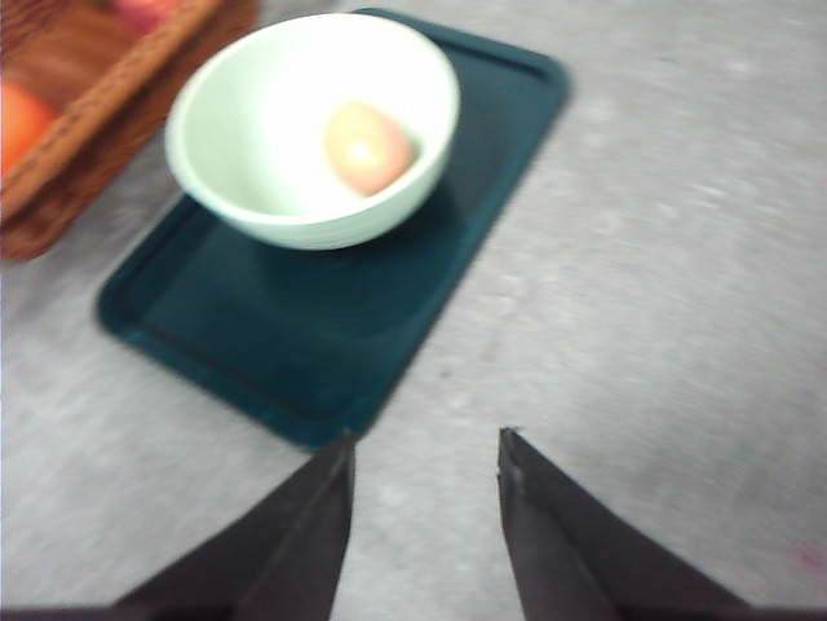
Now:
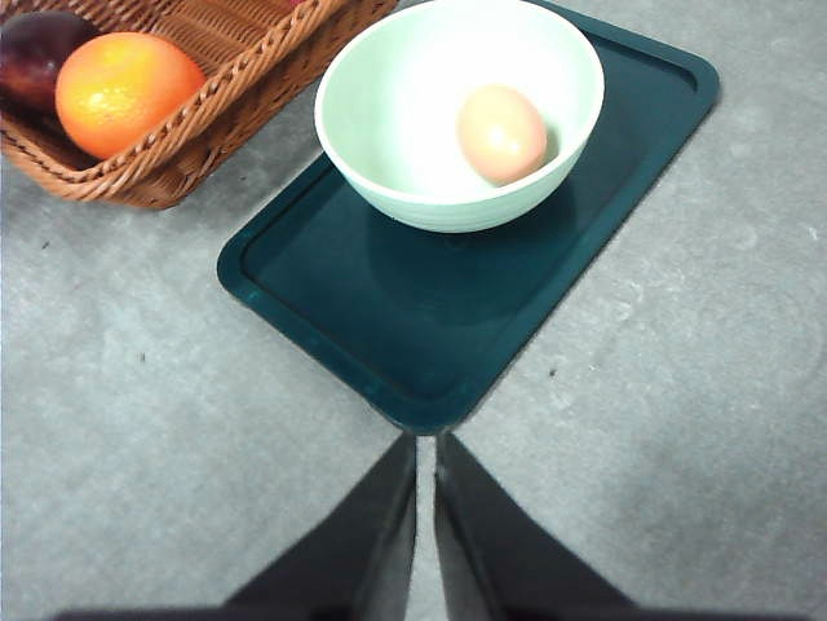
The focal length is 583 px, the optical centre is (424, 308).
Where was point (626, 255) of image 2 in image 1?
[503, 251]
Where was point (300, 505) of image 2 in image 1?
hidden
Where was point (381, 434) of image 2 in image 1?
[283, 460]
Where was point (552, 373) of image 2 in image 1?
[445, 374]
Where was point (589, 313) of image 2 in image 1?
[474, 312]
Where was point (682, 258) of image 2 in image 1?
[554, 248]
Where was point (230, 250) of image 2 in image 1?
[106, 293]
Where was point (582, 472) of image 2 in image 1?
[481, 466]
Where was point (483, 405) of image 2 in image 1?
[382, 416]
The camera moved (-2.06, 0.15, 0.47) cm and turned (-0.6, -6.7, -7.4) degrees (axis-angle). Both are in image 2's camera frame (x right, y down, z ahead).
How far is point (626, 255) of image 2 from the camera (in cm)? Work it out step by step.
Match in image 1: (503, 251)
Lens distortion: small
Without the rotation = (503, 251) rotated by (0.6, 6.7, 7.4) degrees = (581, 259)
Parallax in x = 581 − 626 = -45 px
Pixels from centre = 581 − 424 = 157 px
Depth = (focal length × move right − pixels from centre × move ahead) ÷ parallax = (583 × (-2.06) − 157 × 0.47) ÷ (-45) = (-1200.98 − 73.79) ÷ (-45) = -1274.77 ÷ (-45) = 28.3 cm
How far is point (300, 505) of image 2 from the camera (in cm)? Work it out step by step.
Match in image 1: hidden, so can't triangulate
Depth by eye ≈ 25.4 cm
